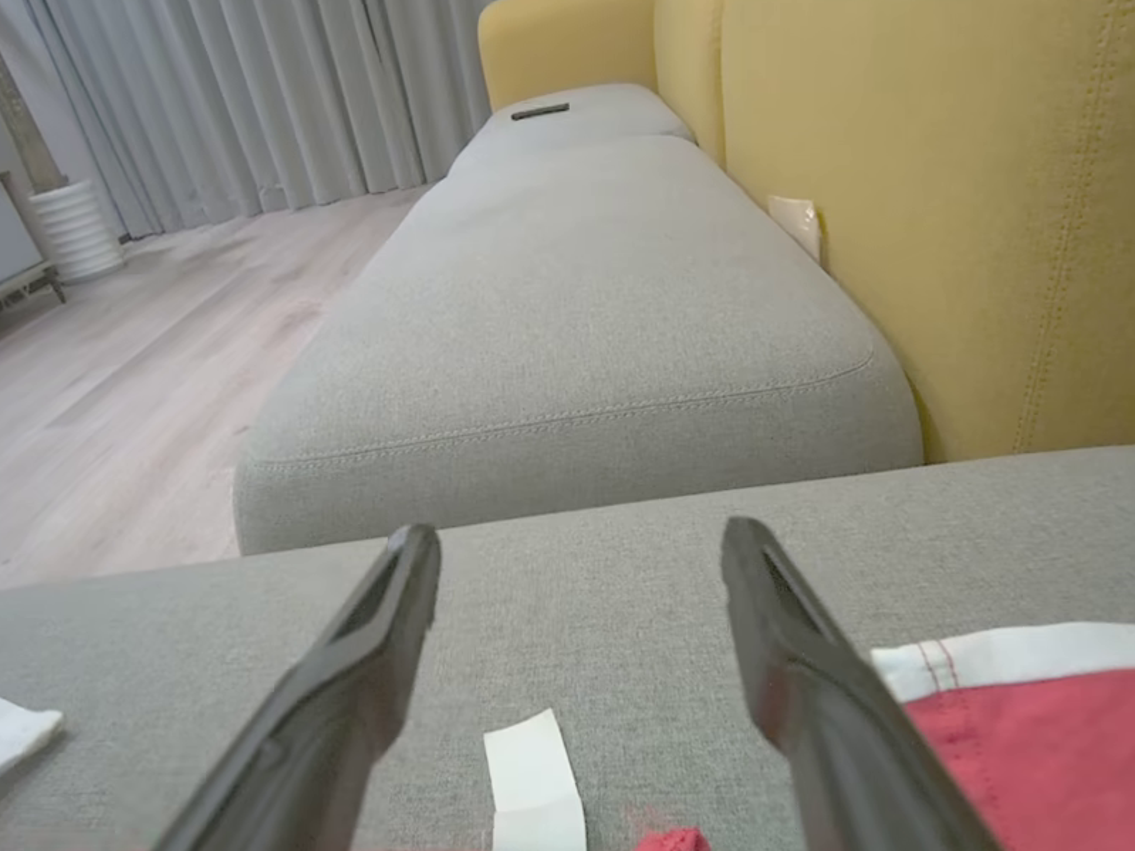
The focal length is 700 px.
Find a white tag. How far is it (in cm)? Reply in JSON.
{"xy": [536, 784], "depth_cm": 21.5}
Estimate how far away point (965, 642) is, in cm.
17.8
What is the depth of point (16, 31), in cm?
298.1
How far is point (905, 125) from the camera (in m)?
0.539
